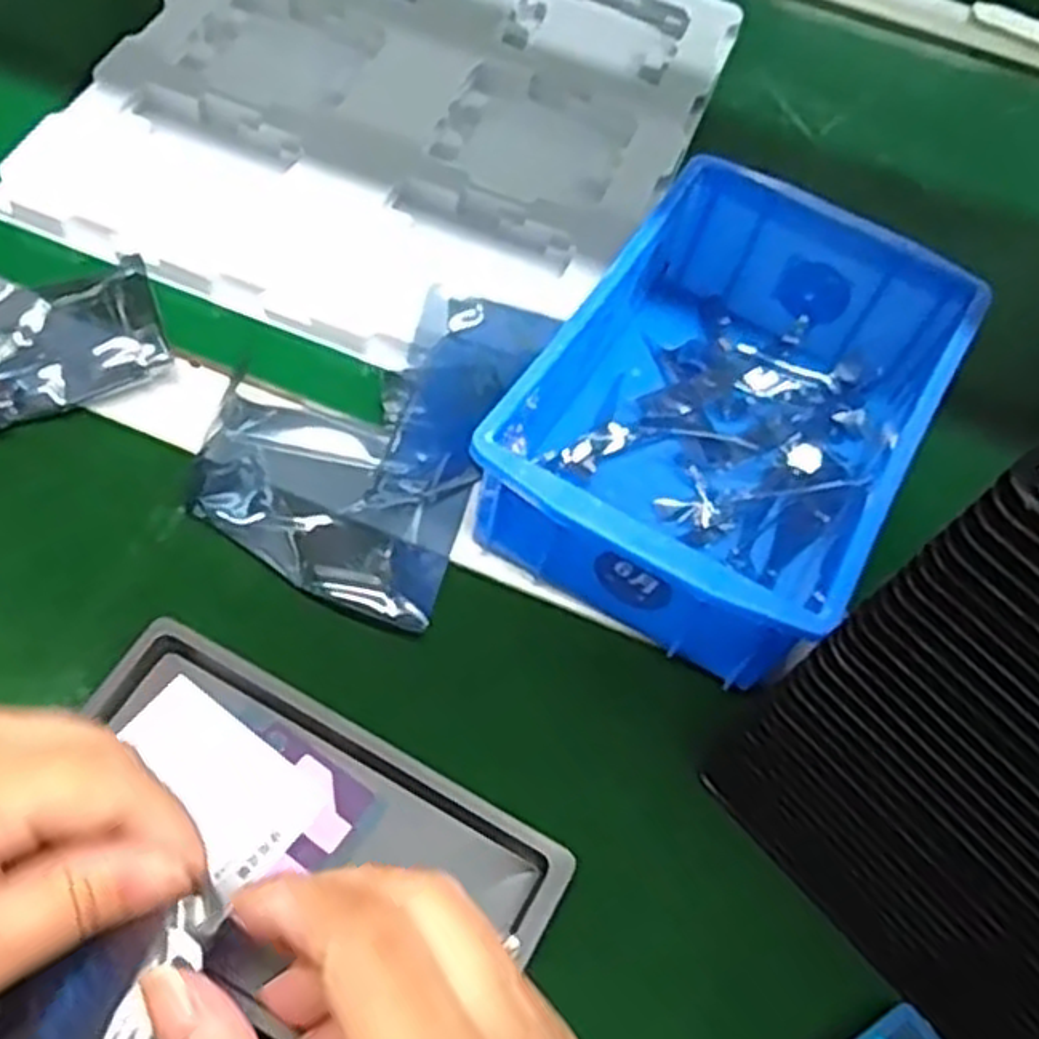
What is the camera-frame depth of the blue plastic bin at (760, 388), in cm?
39.1
